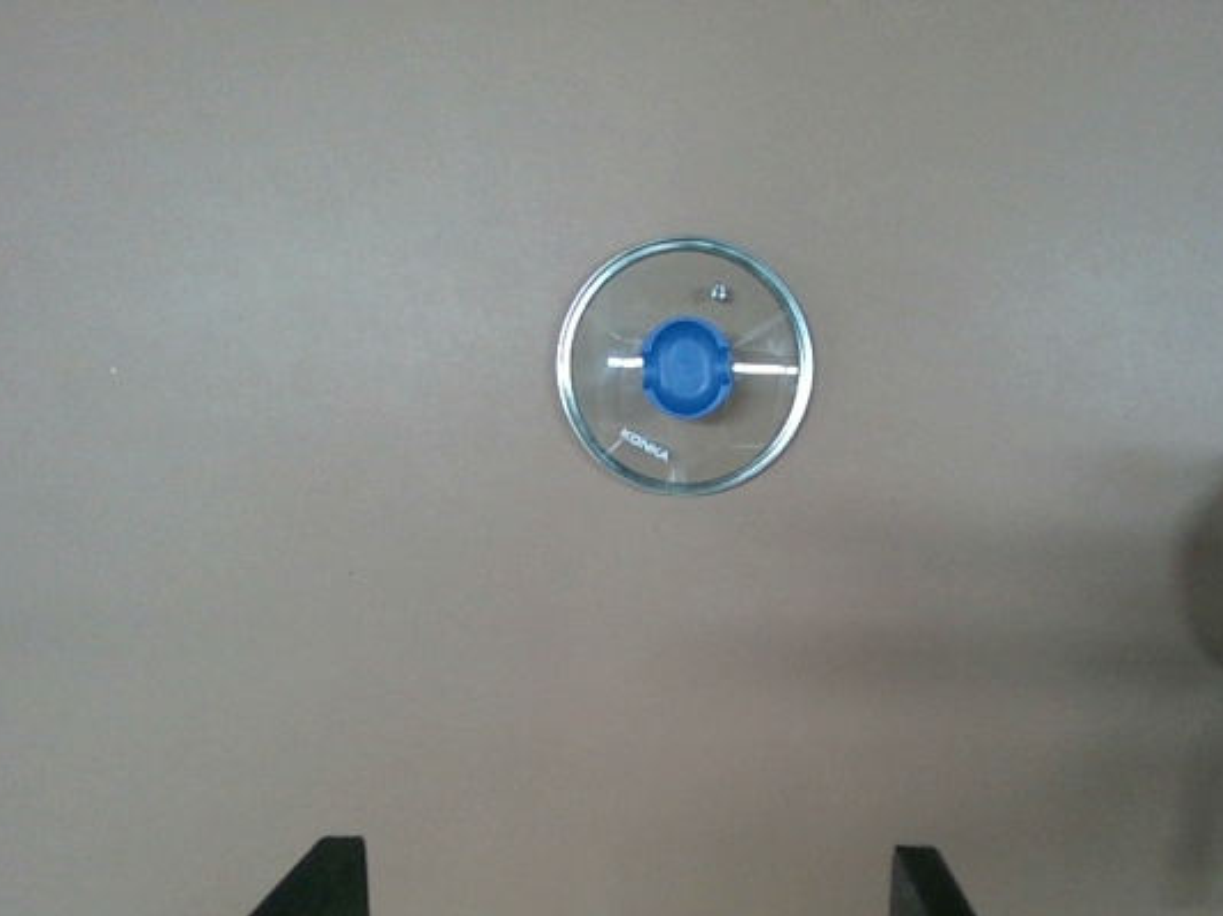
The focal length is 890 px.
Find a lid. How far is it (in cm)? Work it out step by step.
Location: (687, 343)
Edge pixels: (558, 366), (811, 366)
Apparent size = 811 - 558 = 253 px
True size: about 17.3 cm
Distance = focal length * true size / apparent size = 890 * 17.3 / 253 = 60.9 cm
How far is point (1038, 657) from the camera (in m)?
0.653
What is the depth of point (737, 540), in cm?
63.4
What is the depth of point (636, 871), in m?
0.679
